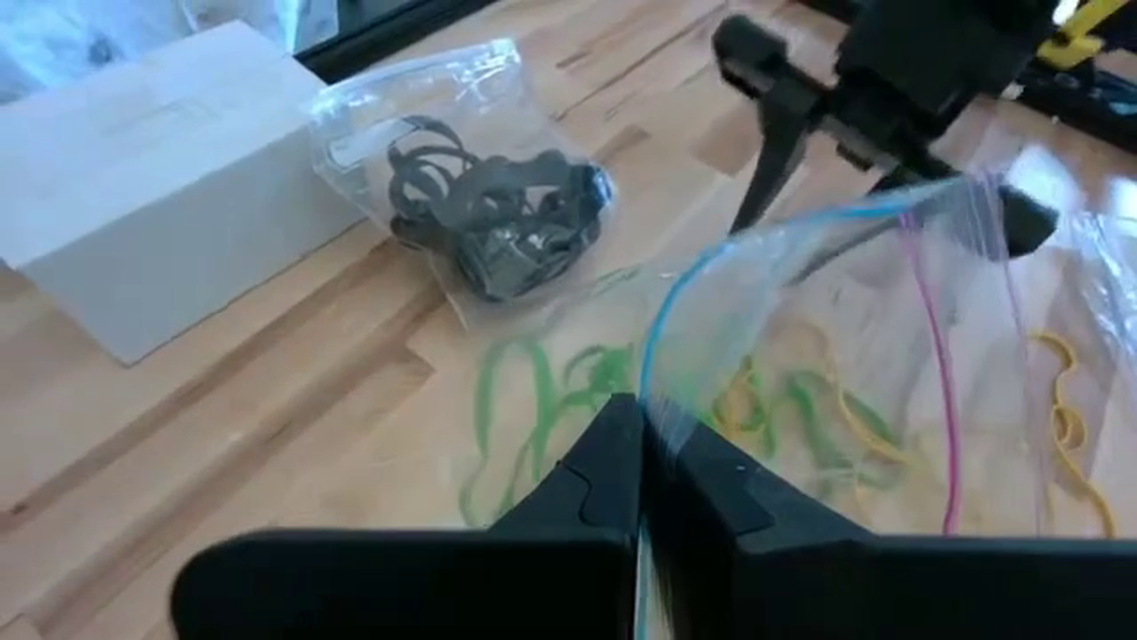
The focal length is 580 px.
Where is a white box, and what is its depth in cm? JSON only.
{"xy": [167, 201], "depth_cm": 25.0}
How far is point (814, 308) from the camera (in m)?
0.35
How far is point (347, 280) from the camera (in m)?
0.33
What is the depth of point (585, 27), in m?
0.50
